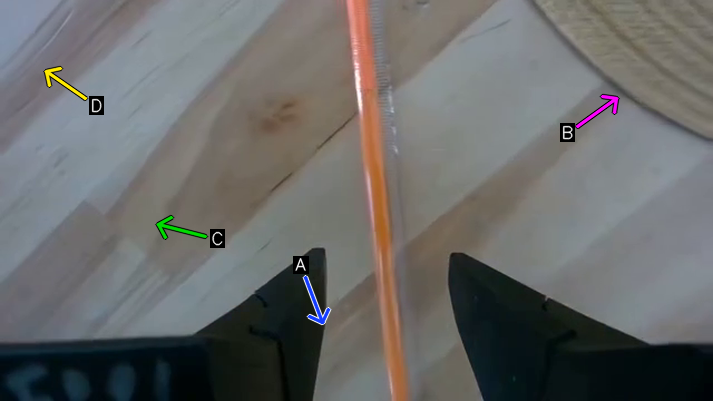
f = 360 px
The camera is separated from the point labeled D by 0.110 m.
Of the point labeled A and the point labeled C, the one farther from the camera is the point labeled C.
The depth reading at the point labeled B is 0.119 m.
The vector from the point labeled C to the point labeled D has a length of 0.057 m.
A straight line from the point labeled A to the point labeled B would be 0.119 m long.
